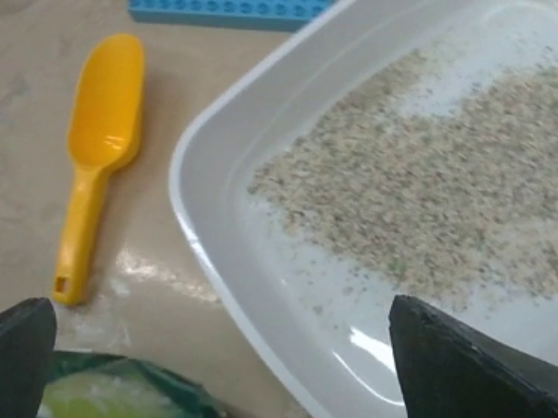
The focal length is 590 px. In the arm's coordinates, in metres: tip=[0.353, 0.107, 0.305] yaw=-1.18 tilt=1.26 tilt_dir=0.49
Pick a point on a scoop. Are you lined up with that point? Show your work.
Scoop: at (107, 115)
Going straight down, the gripper lands at: (331, 399)
Gap right in the picture ≈ -0.168 m
Gap up in the picture ≈ 0.230 m
Picture right, in the arm's axes = (cos(yaw), sin(yaw)) = (cos(-1.18), sin(-1.18)) = (0.381, -0.925)
Picture up, in the arm's axes = (-sin(yaw), cos(yaw)) = (0.925, 0.381)
Move = gap right * picture right + gap up * picture up = -0.168 * (0.381, -0.925) + 0.230 * (0.925, 0.381) = (0.149, 0.243) m
Target = tip + move = (0.353, 0.107) + (0.149, 0.243) = (0.502, 0.350) m
Distance to move = sqrt(0.149^2 + 0.243^2) = 0.285 m
Lined up (within 0.02 m)? 0.285 >= 0.02, so no
